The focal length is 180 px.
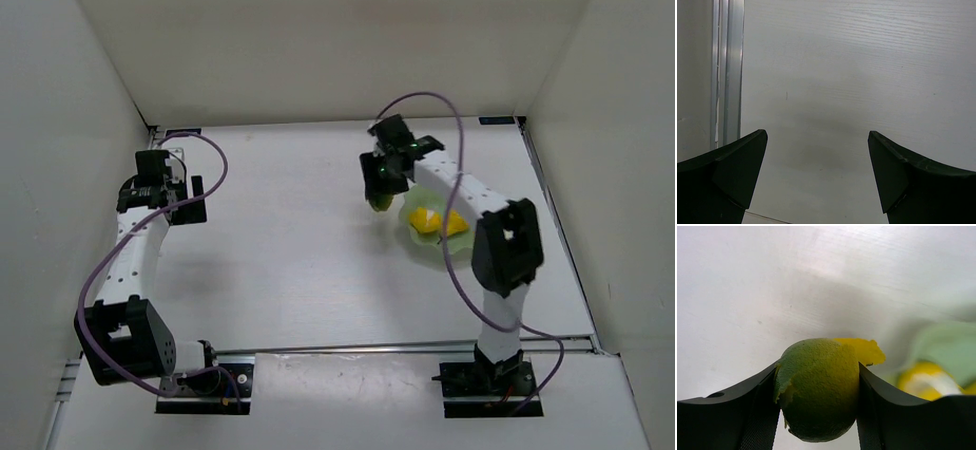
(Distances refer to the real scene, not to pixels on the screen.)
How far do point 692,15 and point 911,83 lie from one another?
350mm

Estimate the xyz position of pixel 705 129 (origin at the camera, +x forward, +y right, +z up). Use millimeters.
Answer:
(344, -222, -30)

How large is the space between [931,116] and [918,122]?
2.0 cm

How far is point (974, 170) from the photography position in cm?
28.2

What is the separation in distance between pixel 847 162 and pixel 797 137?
9.5cm

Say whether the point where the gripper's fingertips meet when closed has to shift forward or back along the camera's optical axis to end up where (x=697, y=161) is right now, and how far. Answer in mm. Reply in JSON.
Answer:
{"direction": "back", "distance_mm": 66}

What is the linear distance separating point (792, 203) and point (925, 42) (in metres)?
0.35

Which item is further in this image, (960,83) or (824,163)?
(824,163)

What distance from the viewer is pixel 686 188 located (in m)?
0.07

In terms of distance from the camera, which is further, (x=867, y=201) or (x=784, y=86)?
(x=867, y=201)

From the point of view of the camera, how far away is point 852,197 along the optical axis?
32.6 cm

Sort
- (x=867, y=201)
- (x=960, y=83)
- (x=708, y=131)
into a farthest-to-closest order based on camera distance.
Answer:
(x=708, y=131)
(x=867, y=201)
(x=960, y=83)

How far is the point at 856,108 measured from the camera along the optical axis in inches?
11.27

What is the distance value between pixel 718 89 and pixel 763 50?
11.0 cm

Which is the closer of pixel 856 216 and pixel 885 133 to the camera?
pixel 885 133

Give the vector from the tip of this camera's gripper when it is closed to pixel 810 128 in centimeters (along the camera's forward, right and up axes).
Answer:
(15.6, -1.6, -0.7)

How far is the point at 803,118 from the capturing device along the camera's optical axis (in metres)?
0.30

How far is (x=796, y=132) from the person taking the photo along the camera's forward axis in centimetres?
31.1

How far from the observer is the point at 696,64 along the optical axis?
0.998 ft

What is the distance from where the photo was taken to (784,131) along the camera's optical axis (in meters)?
0.31

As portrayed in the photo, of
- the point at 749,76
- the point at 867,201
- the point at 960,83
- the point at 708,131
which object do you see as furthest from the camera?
the point at 708,131

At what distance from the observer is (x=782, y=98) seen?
0.986 ft

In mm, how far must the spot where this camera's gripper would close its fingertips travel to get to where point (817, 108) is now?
149

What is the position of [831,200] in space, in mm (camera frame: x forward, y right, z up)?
(334, 15, -159)

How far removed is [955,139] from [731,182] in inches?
12.10

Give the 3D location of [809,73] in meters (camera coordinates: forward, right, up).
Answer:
(0.284, -0.022, 0.062)

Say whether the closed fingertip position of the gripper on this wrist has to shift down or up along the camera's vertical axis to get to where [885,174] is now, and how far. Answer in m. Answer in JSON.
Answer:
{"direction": "down", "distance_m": 0.019}
